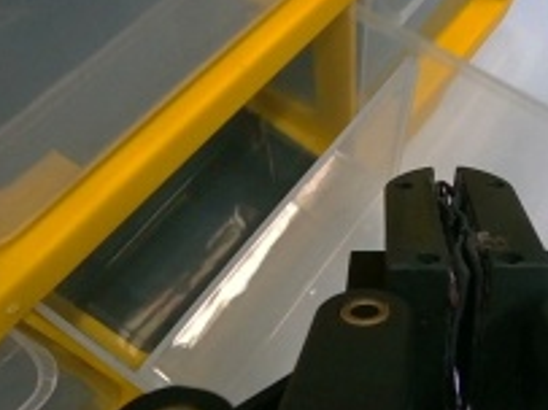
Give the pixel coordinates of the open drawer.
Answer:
(492,160)

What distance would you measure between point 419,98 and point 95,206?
10.4 centimetres

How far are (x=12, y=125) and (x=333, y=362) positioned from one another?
0.078 m

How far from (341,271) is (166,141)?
0.393ft

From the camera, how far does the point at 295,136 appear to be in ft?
0.831

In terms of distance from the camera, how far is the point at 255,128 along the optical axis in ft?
0.863

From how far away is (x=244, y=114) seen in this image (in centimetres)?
26.6

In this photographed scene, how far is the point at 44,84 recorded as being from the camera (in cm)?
11.4

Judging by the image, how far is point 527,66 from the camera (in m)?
0.289

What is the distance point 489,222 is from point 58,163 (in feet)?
0.284

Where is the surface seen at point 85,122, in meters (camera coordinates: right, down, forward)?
(-0.037, -0.017, 0.127)

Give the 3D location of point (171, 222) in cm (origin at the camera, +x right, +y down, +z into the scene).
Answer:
(-4.1, 0.7, 25.4)

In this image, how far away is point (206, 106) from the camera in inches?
5.78

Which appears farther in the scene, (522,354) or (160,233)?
(160,233)

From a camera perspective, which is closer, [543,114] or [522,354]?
[522,354]

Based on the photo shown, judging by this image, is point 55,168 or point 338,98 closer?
point 55,168

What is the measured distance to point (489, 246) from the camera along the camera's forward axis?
8.0 cm

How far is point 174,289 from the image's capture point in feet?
0.787
